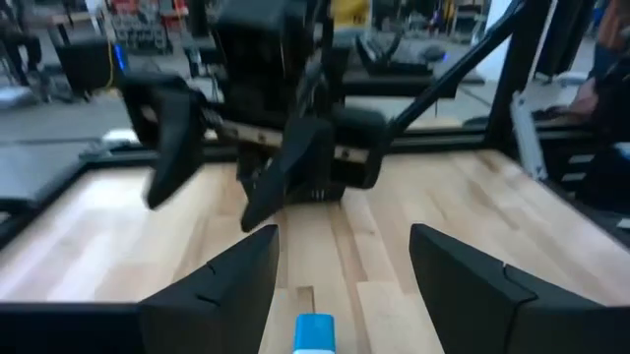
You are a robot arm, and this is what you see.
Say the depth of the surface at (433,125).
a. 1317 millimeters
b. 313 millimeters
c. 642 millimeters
c

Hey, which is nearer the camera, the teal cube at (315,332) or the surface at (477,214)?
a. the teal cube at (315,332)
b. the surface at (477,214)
a

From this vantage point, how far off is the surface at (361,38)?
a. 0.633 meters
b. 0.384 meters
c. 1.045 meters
c

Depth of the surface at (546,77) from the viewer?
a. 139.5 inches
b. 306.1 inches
a

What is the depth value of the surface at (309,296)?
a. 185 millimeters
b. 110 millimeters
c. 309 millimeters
c

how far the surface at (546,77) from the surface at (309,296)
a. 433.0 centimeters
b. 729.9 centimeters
a

